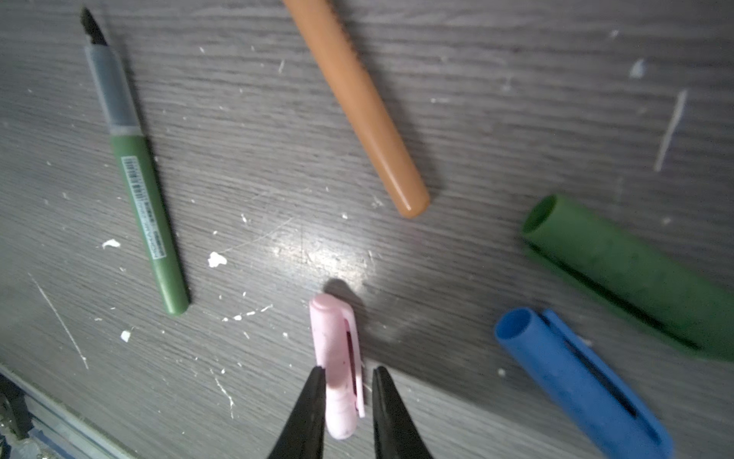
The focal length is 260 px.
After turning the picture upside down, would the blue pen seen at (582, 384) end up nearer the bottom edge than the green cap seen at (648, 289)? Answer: no
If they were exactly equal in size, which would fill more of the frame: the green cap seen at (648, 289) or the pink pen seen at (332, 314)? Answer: the green cap
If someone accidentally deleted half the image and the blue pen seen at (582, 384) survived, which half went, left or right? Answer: left
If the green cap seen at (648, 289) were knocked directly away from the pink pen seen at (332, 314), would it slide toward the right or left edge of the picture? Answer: right
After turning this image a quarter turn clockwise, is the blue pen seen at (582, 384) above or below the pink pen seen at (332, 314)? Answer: below
